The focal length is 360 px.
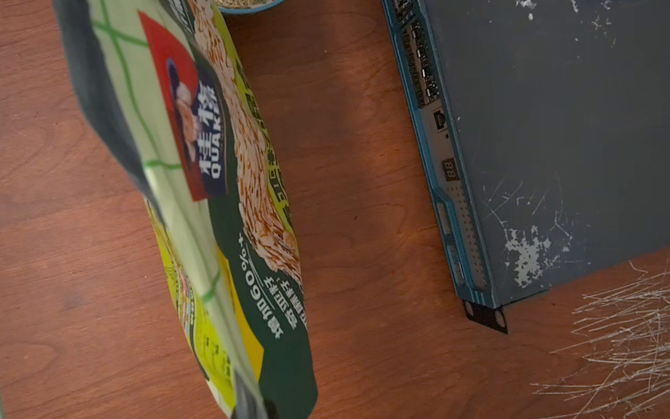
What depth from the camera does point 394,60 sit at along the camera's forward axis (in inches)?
12.64

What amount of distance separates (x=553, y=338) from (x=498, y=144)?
18.0cm

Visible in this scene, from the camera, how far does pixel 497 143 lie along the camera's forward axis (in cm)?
29.4

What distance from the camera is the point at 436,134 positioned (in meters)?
0.306

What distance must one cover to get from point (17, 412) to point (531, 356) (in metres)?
0.418

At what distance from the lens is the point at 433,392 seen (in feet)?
1.055

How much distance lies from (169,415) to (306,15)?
31.2 cm

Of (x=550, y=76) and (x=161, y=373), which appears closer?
(x=161, y=373)

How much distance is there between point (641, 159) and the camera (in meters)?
0.333

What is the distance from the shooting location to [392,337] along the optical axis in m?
0.311

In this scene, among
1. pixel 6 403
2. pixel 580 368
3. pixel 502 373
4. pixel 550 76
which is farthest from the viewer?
pixel 580 368

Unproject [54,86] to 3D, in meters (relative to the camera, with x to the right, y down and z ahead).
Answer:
(-0.206, -0.086, 0.230)

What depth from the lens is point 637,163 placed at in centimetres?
33.2

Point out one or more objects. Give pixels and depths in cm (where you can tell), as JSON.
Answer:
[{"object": "flat dark network box", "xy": [593, 100], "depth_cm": 32.2}, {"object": "red logo", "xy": [185, 127]}]

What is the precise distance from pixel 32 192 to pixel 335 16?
10.55 inches

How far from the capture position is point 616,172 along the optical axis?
0.325 metres

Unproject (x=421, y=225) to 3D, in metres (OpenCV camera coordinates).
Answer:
(0.068, 0.013, 0.323)

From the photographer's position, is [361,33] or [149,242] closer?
[149,242]
